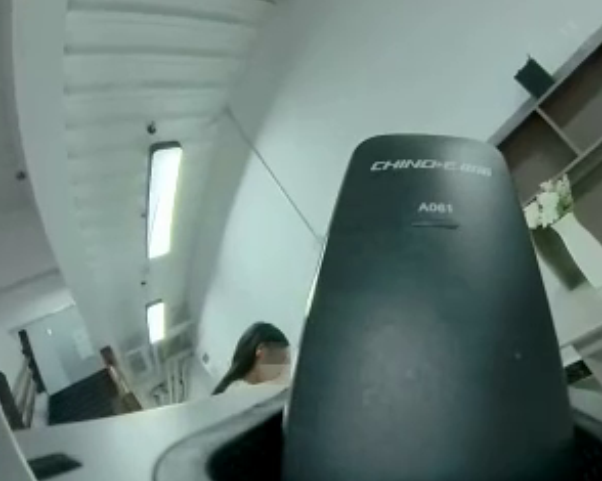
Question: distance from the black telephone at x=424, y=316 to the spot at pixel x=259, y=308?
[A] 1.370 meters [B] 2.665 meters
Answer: B

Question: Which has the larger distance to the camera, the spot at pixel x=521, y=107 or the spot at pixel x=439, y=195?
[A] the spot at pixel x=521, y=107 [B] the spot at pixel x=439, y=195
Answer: A

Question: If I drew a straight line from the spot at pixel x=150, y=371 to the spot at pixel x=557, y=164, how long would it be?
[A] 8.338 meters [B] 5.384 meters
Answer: B

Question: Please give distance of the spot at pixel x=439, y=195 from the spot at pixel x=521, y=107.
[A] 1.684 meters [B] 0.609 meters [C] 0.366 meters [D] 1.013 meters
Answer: D

